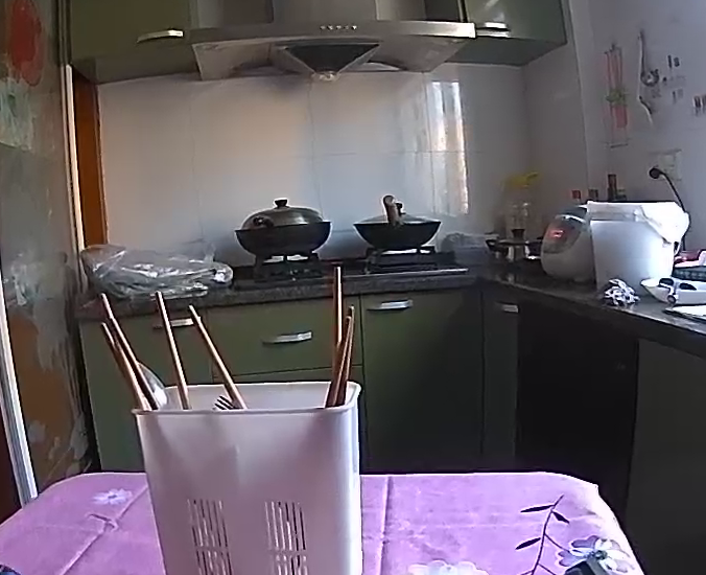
the spot at (587, 457) compared to the spot at (535, 100), nearer: spot at (587, 457)
camera range to the spot at (532, 265) (meters): 2.13
farther target (the spot at (295, 187), the spot at (506, 532)): spot at (295, 187)
distance from the spot at (506, 532) to the spot at (532, 265) (meters): 1.70
spatial distance the spot at (587, 457) to the spot at (391, 391) (meters): 0.79
farther item, the spot at (649, 480) vs the spot at (391, 391): spot at (391, 391)
